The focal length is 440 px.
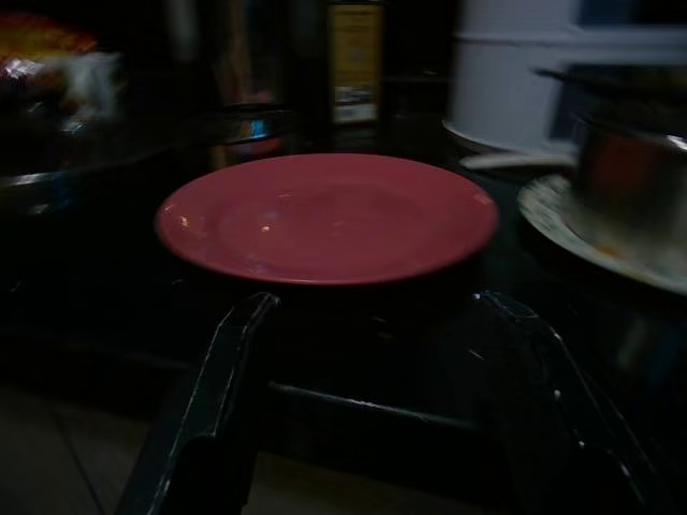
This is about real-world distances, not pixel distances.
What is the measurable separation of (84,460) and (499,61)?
1.538ft

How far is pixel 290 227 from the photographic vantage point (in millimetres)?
281

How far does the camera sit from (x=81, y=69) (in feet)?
1.840

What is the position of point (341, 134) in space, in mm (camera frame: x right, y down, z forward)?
(-8, -137, 514)

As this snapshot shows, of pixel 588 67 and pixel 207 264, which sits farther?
pixel 588 67

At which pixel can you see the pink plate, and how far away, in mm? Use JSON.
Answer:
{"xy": [329, 217], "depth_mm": 298}

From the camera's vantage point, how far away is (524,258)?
0.258 metres

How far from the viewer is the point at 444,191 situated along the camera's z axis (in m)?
0.311

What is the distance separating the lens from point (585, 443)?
62mm

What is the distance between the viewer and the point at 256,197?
1.062 feet

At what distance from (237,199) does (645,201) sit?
25.4 cm

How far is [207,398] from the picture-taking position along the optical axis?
68mm

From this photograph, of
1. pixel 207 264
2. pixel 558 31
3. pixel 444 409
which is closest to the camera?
pixel 444 409

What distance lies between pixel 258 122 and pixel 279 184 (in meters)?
0.108

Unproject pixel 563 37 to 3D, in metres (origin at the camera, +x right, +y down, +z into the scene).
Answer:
(0.183, -0.183, 0.374)

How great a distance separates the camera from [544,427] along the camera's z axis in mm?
71

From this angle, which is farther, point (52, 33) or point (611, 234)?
point (52, 33)

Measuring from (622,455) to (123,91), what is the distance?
2.270 ft
